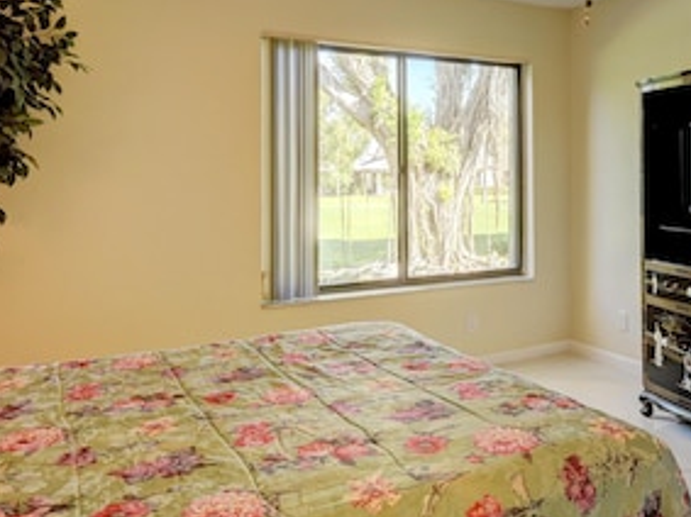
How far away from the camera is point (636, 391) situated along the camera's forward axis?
13.0 feet

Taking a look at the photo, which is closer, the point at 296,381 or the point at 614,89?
the point at 296,381

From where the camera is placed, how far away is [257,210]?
4.06 m

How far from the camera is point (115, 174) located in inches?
149

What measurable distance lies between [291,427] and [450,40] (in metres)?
3.25

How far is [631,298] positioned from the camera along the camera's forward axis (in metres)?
4.28

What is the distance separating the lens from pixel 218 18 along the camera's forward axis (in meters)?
3.87

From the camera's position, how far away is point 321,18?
159 inches

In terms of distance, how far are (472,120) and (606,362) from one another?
1.90 meters

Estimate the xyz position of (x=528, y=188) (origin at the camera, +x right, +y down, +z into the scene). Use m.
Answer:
(1.31, -0.49, 4.71)

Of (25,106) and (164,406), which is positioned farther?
(25,106)

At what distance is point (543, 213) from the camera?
4720 millimetres

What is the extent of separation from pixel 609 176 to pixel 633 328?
1023 mm

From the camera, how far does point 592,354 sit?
15.3 feet

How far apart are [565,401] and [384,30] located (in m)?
3.02

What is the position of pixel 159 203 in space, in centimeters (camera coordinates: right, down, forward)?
(-92, -31, 388)

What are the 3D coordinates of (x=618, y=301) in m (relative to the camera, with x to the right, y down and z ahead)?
(1.84, 0.30, 4.40)

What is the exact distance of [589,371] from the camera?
173 inches

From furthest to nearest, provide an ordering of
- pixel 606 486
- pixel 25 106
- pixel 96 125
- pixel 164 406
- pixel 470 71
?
pixel 470 71
pixel 96 125
pixel 25 106
pixel 164 406
pixel 606 486

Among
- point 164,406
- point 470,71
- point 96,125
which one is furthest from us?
point 470,71

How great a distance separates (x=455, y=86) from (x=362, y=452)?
3436 millimetres

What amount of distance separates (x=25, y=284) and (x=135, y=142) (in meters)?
0.83

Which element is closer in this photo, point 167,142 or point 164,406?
point 164,406
